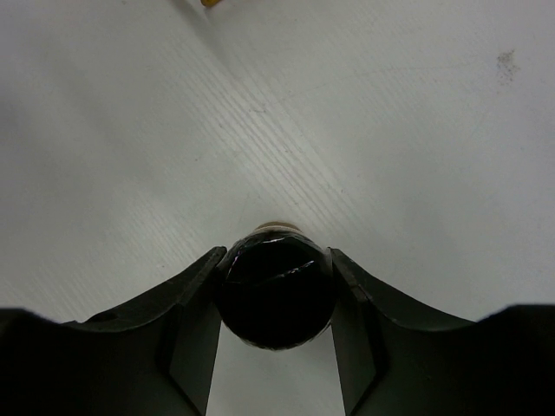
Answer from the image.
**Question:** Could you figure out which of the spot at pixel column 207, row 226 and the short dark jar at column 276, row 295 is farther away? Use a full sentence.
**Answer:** Comparing the spot at pixel column 207, row 226 with the short dark jar at column 276, row 295, the object at greater depth is the spot at pixel column 207, row 226.

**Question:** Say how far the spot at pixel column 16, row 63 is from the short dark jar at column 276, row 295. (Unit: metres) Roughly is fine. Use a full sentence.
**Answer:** As the crow flies, the spot at pixel column 16, row 63 to the short dark jar at column 276, row 295 is 0.23 metres.

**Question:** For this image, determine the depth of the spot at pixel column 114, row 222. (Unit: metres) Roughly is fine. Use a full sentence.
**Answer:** The spot at pixel column 114, row 222 lies at roughly 0.22 metres from the camera.

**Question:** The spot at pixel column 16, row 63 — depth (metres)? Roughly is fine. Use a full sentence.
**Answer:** Looking through the camera, the spot at pixel column 16, row 63 is about 0.22 metres away.

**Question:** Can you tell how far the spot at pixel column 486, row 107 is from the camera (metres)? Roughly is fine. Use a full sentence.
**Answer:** In this image, the depth of the spot at pixel column 486, row 107 is roughly 0.22 metres.

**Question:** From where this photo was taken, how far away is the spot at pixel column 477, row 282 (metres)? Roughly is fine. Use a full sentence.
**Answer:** The depth at the spot at pixel column 477, row 282 is 0.22 metres.

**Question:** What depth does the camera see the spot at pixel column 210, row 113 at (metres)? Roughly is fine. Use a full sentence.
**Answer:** The spot at pixel column 210, row 113 sits 0.22 metres from the camera.

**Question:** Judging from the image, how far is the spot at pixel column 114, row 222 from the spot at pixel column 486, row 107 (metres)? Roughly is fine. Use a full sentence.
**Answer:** distance from the spot at pixel column 114, row 222 to the spot at pixel column 486, row 107 is roughly 0.25 metres

